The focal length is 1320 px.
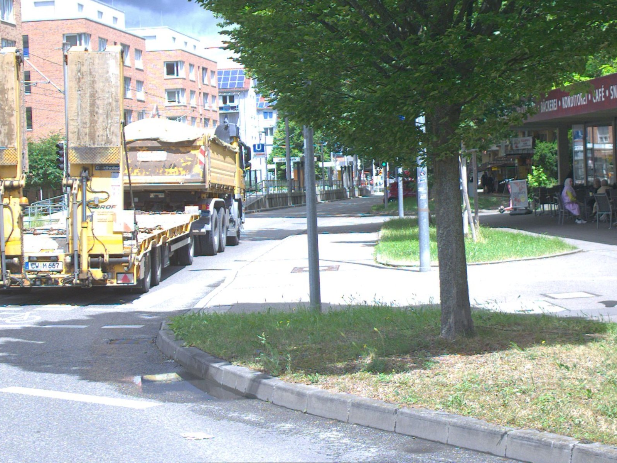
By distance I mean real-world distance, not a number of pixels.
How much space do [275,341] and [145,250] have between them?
6384 millimetres

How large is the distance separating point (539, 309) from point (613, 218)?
2124 cm

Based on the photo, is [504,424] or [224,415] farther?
[224,415]

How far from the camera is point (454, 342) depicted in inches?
429

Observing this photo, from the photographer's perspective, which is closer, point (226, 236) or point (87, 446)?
point (87, 446)

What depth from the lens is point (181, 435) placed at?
885 cm

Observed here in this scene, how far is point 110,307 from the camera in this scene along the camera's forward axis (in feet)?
59.1

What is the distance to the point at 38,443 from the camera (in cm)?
859

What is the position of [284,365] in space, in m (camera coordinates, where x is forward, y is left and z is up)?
(10.17, 0.19, -1.03)

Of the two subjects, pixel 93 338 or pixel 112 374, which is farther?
pixel 93 338

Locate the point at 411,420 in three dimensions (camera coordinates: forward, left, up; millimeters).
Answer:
(8418, -655, -1194)

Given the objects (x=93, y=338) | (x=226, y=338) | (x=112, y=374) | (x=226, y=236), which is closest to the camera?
(x=112, y=374)

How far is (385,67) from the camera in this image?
32.4ft

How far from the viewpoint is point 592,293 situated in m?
17.2

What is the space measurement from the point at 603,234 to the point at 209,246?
30.1 feet

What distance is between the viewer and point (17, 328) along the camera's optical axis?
51.8 ft

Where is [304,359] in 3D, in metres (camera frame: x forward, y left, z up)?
(10.92, 0.03, -1.05)

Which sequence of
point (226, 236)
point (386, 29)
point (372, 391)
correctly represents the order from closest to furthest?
point (372, 391), point (386, 29), point (226, 236)

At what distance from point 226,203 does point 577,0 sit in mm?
22267

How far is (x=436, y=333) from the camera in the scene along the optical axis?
39.9ft

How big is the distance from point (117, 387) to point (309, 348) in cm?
173

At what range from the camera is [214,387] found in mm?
10981

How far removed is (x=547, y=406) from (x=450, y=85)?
2.59 metres
